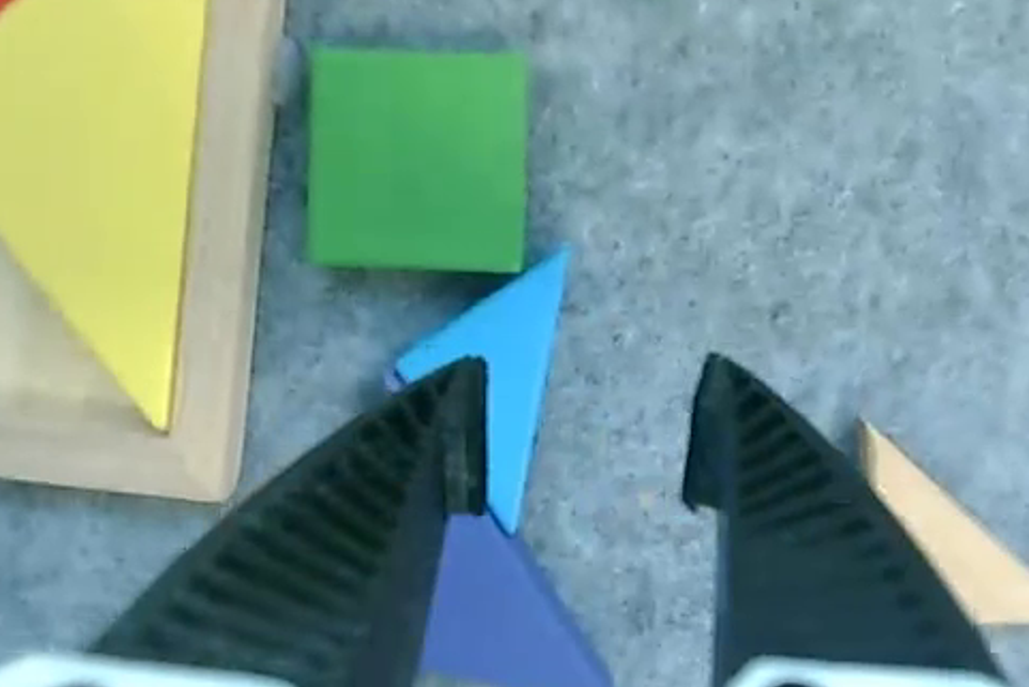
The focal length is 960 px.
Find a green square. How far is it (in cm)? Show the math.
Location: (416, 133)
Edges: (415, 267), (420, 51)
Size in pixels = √((420 - 415)² + (267 - 51)²) = 216 px
True size ≈ 3.5 cm
Distance = focal length × true size / size in pixels = 960 × 3.5 / 216 = 15.6 cm
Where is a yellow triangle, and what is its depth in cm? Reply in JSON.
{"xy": [54, 116], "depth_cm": 15.7}
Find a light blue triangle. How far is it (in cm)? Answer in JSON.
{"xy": [508, 330], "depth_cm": 15.9}
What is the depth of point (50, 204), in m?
0.16
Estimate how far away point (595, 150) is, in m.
0.17
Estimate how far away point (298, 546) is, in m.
0.09
